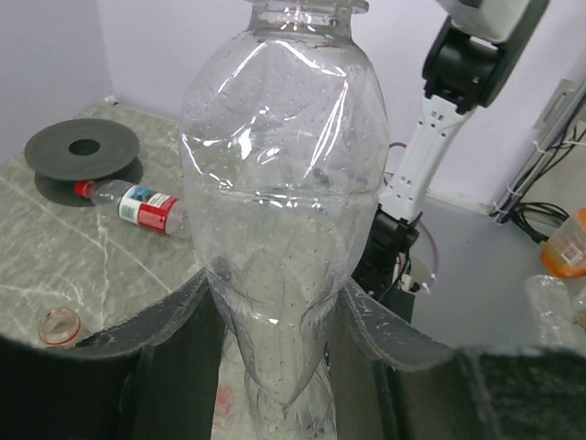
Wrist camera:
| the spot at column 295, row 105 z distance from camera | 89 mm |
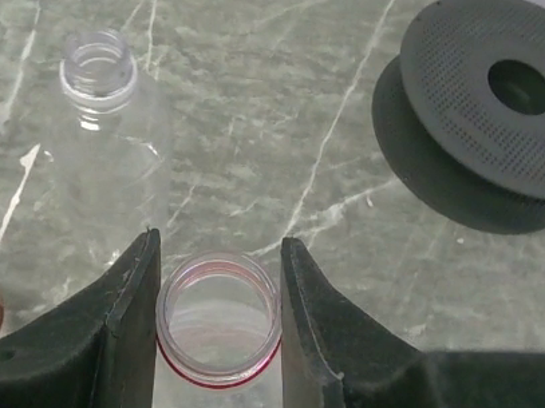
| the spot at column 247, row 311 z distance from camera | 154 mm |
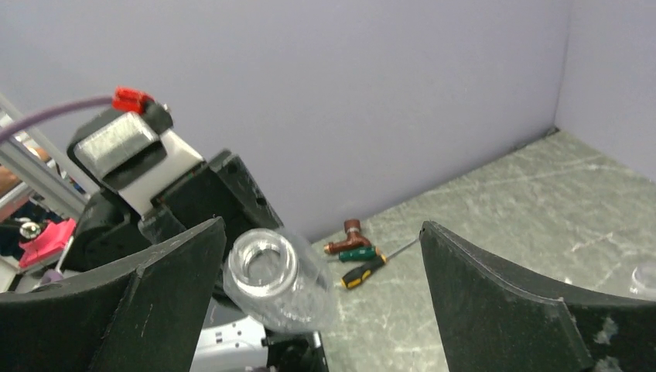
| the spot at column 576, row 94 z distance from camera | 739 mm |
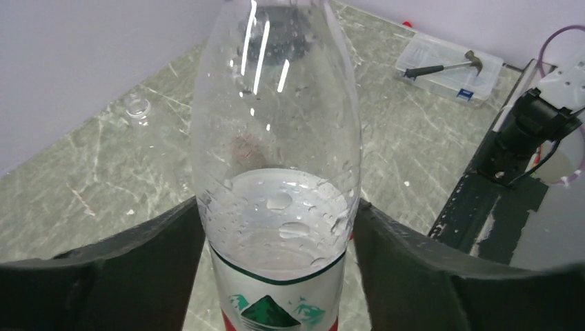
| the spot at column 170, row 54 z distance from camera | 746 mm |
